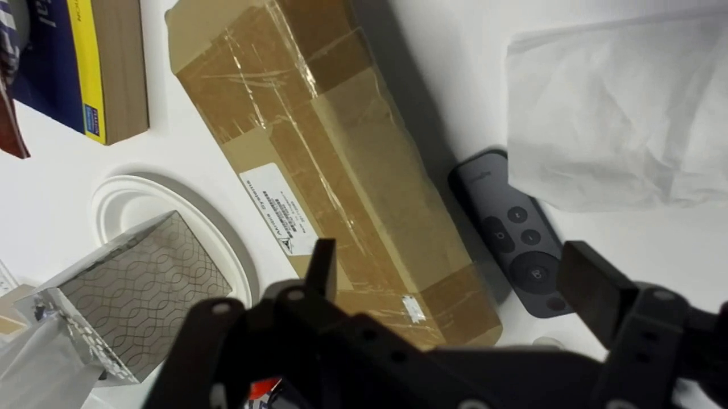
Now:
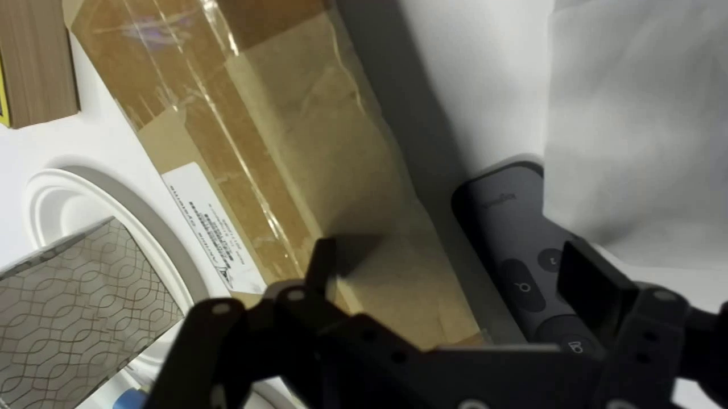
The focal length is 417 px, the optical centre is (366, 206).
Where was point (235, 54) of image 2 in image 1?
[317, 95]
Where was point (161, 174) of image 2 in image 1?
[239, 172]
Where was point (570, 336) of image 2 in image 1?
[533, 267]
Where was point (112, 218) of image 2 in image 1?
[174, 212]
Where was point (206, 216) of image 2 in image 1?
[276, 200]
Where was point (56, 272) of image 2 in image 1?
[139, 256]
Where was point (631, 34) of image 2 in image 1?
[553, 70]
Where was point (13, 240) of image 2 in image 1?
[68, 240]
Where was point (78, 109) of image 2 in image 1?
[148, 128]
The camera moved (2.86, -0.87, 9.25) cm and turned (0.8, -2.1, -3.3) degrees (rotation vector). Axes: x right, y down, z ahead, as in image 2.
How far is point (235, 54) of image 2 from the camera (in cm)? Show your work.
Match in image 1: (317, 95)
Lens distortion: small
Corrected for the turn = (317, 95) rotated by (-0.8, 2.1, 3.3) degrees = (339, 99)
Disparity in x = 339 - 235 = 104 px
Pixels from centre = 339 - 366 = -27 px
Depth = (focal length * move right - pixels from centre * move ahead) / disparity = (417 * 2.86 - (-27) * 9.25) / 104 = (1192.62 - (-249.75)) / 104 = 1442.37 / 104 = 13.9 cm
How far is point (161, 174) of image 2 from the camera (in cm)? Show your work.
Match in image 1: (239, 172)
Lens distortion: small
Corrected for the turn = (239, 172) rotated by (-0.8, 2.1, 3.3) degrees = (258, 171)
Disparity in x = 258 - 161 = 97 px
Pixels from centre = 258 - 366 = -108 px
Depth = (focal length * move right - pixels from centre * move ahead) / disparity = (417 * 2.86 - (-108) * 9.25) / 97 = (1192.62 - (-999)) / 97 = 2191.62 / 97 = 22.6 cm
